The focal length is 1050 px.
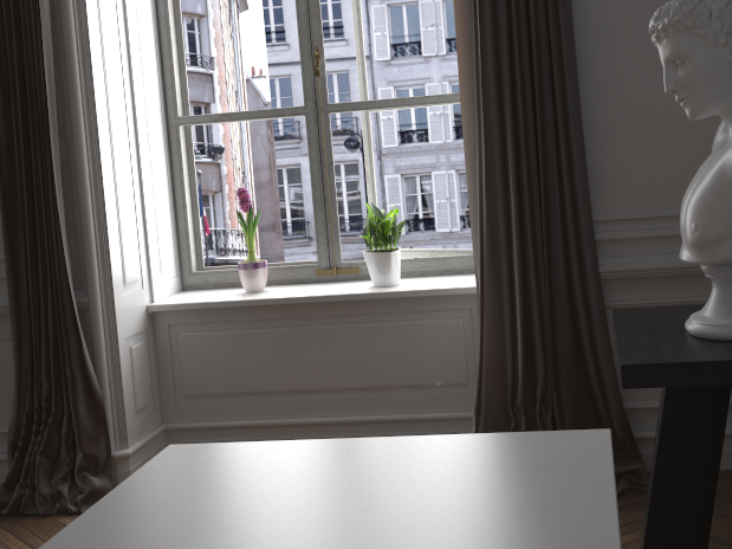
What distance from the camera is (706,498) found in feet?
9.38

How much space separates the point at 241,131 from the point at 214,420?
11.2 ft

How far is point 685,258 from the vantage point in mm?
2722

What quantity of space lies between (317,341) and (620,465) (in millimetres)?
1406

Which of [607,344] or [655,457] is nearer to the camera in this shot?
[655,457]

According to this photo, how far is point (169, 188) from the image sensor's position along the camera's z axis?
4.90m

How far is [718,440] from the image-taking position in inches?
111

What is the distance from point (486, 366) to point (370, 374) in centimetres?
73

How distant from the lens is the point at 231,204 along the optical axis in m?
7.73

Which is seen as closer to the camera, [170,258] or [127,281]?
[127,281]

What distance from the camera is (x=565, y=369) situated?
386cm

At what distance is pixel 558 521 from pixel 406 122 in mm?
6135

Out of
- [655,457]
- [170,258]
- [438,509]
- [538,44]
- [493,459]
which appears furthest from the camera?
[170,258]

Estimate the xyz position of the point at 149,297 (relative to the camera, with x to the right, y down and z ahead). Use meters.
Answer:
(-0.95, 0.10, 4.67)

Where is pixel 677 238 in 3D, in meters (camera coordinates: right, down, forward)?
(1.16, -0.13, 3.85)

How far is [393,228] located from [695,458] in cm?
196

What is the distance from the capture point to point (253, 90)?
762 centimetres

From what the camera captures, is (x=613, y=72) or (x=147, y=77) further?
(x=147, y=77)

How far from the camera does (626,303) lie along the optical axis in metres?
3.91

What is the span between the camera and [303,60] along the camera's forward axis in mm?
4705

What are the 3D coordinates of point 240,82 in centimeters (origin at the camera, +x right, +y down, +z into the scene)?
(-92, -141, 761)

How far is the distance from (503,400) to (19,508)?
6.27 feet

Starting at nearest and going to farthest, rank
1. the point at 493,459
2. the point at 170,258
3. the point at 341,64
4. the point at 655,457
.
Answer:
1. the point at 493,459
2. the point at 655,457
3. the point at 170,258
4. the point at 341,64
